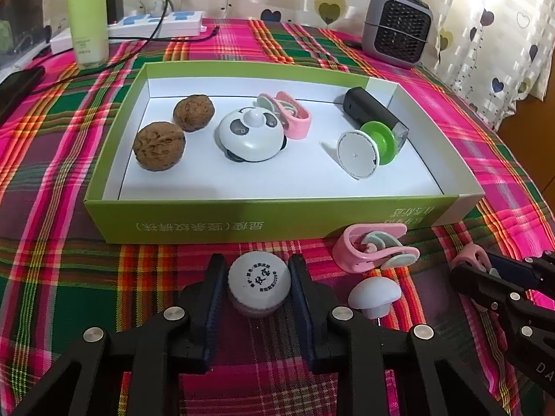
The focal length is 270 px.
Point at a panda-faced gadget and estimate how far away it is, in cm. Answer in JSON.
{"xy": [250, 133], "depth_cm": 16.9}
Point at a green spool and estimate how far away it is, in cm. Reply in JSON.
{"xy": [377, 131], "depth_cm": 17.4}
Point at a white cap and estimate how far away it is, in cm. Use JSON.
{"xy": [257, 278], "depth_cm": 10.6}
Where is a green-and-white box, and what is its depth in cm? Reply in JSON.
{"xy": [431, 181], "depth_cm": 18.9}
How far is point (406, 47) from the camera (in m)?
0.349
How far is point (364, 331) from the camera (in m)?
0.067
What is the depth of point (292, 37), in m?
0.385
